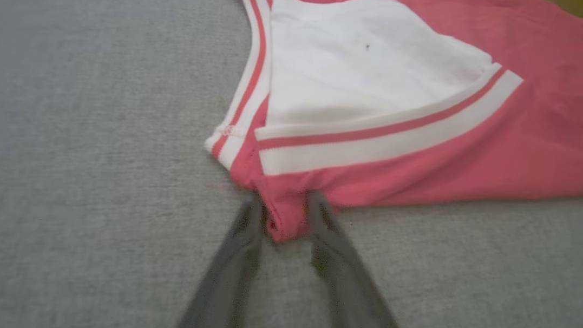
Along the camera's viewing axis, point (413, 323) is 88 mm out.
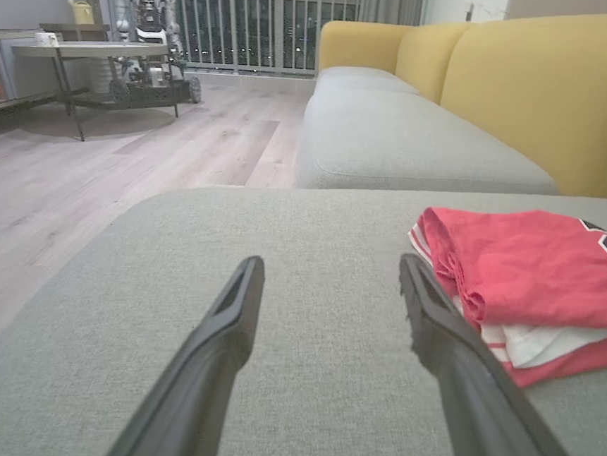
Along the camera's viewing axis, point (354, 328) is 263 mm out.
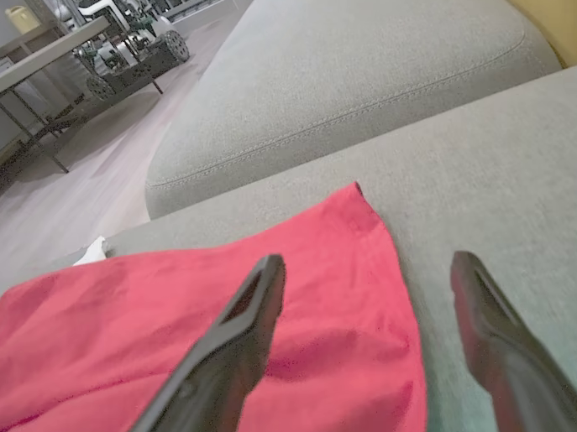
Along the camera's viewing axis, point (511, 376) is 66 mm out.
